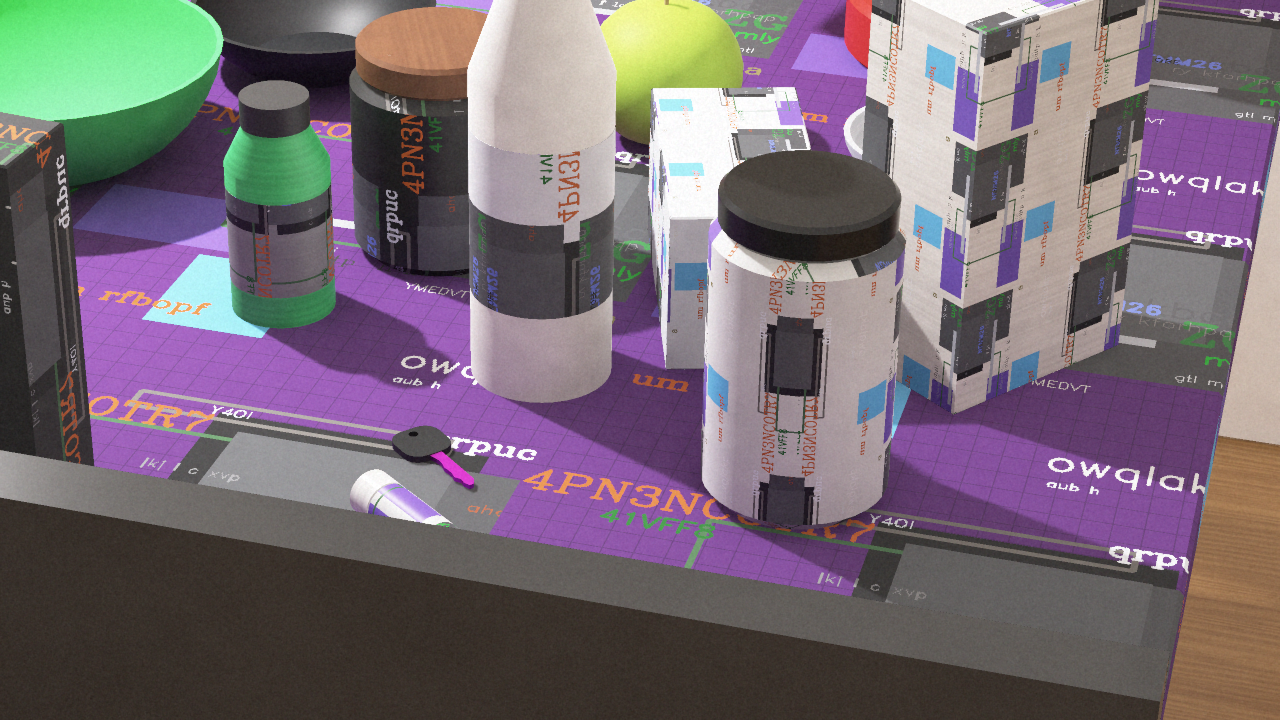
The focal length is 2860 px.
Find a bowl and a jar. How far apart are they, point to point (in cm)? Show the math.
Bowl: pixel (298, 34), depth ≈ 150.9 cm
Jar: pixel (801, 338), depth ≈ 106.5 cm
Offset in the image plane ≈ 29.1 cm
Depth offset = 150.9 − 106.5 = 44.4 cm
Straight-line distance = √(offset in the image plane² + depth offset²) = √(29.1² + 44.4²) = 53.1 cm
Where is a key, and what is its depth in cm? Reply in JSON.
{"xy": [429, 449], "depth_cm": 115.5}
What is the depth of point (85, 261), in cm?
129.4
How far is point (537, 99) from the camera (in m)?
1.125
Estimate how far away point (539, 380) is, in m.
1.188
